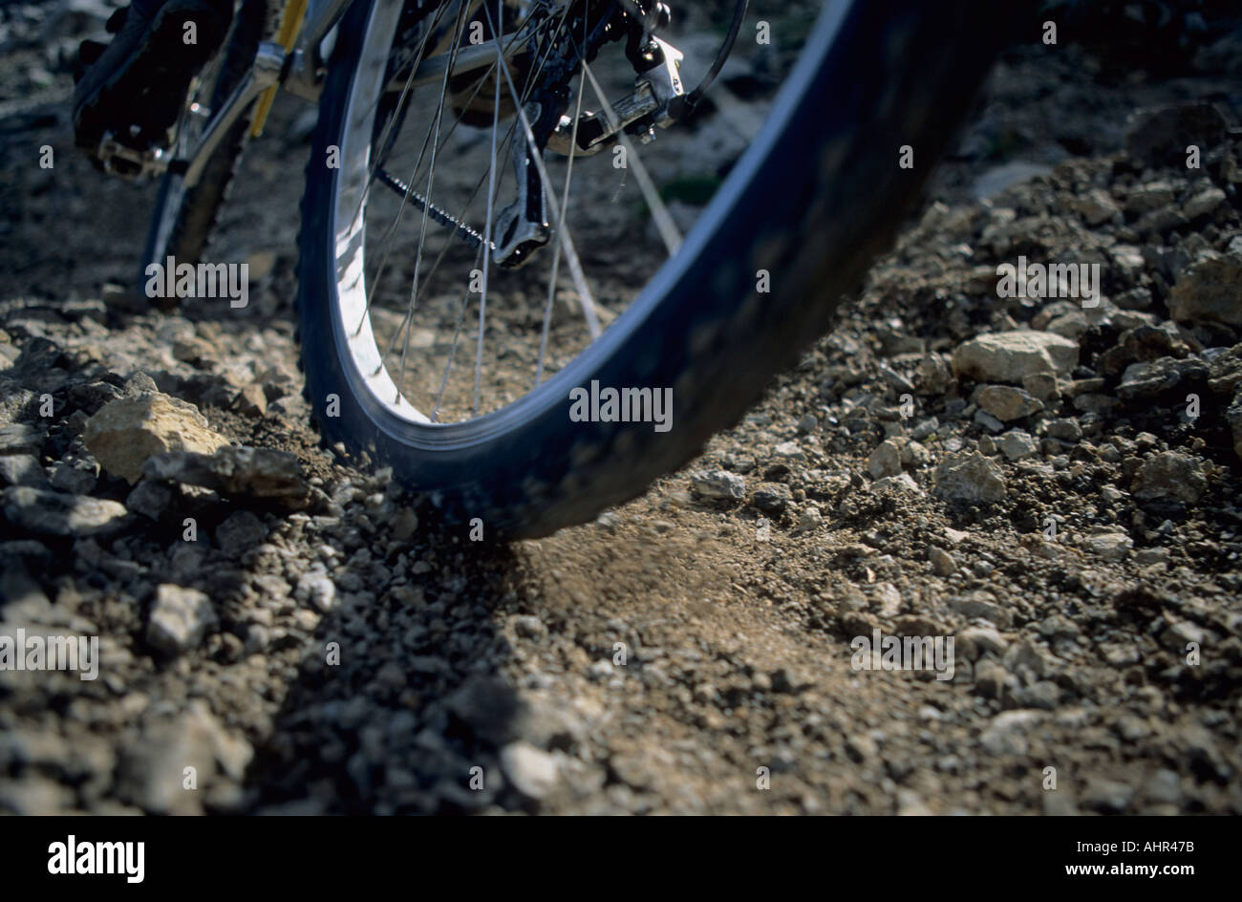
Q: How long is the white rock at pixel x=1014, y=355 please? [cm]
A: 11.2
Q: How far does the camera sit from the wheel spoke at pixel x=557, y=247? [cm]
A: 64.1
